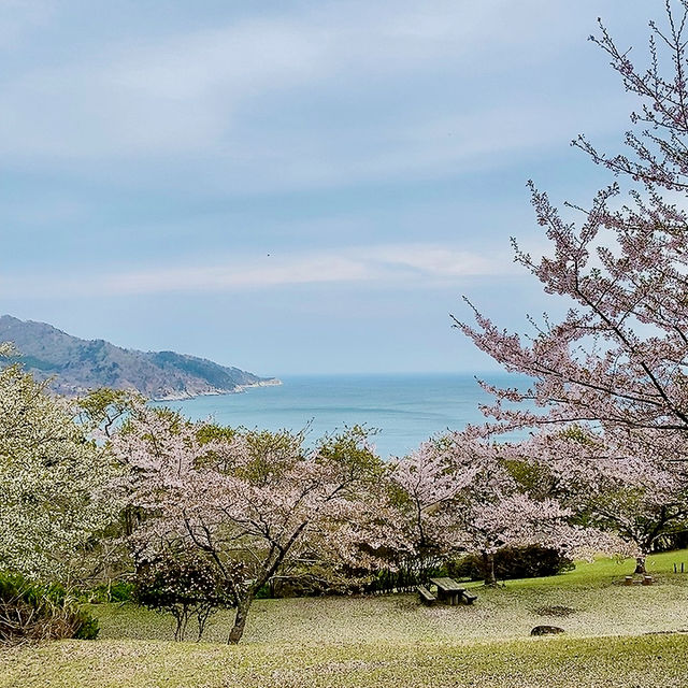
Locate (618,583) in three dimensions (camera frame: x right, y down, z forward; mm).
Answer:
(5570, 4850, 11820)

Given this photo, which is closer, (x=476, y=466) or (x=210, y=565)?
(x=210, y=565)

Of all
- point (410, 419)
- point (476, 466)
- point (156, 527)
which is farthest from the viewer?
point (410, 419)

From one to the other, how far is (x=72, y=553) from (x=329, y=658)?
3.54m

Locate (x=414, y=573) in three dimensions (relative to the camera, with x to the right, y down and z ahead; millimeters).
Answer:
(1538, 5014, 12734)

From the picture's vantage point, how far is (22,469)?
5.93 m

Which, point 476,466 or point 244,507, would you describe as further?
point 476,466

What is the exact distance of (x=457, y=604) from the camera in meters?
10.9

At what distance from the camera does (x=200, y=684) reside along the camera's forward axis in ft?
16.6

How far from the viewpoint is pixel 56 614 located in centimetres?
644

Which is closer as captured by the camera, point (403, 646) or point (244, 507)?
point (403, 646)

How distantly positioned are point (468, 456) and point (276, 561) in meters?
5.48

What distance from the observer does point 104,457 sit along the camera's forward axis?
768 centimetres

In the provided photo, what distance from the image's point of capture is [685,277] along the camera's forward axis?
14.9 ft

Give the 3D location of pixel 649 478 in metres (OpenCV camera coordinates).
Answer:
(4.13, 1.82, 7.87)

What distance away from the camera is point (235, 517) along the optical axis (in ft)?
27.5

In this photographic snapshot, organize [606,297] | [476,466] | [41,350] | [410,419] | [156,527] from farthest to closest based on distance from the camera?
[41,350] > [410,419] > [476,466] > [156,527] > [606,297]

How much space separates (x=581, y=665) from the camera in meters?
5.04

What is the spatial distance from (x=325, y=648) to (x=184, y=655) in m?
1.45

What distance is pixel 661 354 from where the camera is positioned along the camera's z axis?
4.29 m

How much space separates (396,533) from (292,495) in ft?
14.2

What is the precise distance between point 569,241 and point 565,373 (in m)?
1.02

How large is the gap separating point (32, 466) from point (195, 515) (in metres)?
2.75
